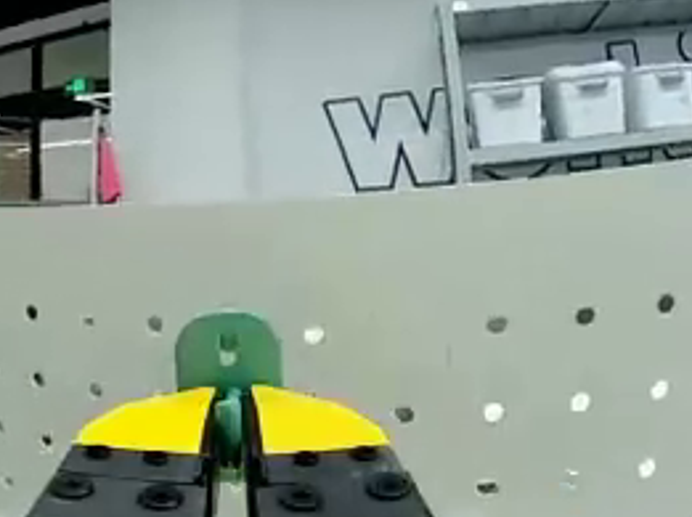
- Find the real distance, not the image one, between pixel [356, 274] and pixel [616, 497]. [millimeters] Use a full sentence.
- Measured in 3D, the distance from pixel [356, 274] to pixel [616, 497] is 114mm.
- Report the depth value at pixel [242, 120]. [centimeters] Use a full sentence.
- The range from the camera to pixel [242, 120] is 256.5cm.
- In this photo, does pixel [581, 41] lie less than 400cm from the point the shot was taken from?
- yes
